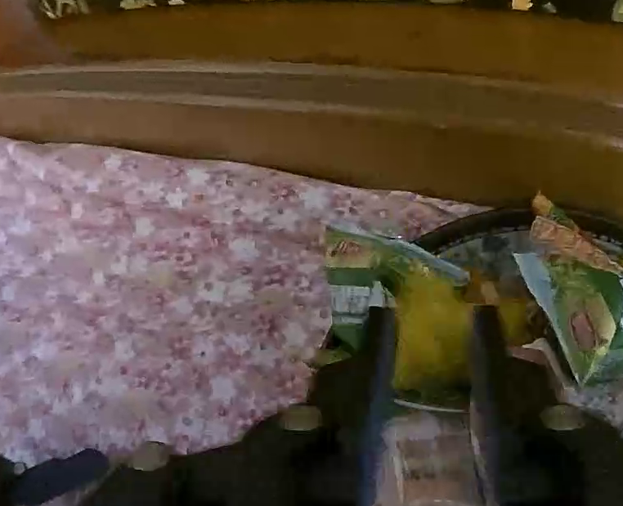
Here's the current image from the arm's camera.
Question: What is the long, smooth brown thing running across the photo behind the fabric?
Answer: It is a wooden ledge or rail, like part of a piece of furniture.

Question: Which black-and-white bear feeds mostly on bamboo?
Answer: The giant panda

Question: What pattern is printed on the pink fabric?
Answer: It is covered in scattered stars and small speckles.

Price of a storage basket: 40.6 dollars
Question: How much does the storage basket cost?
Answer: The storage basket costs 40.6 dollars.

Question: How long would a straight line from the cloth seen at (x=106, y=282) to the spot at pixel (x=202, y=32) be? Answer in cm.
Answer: 14.2 centimeters

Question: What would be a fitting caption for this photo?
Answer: A robot gripper reaches toward colorful packets in a dark-rimmed dish.

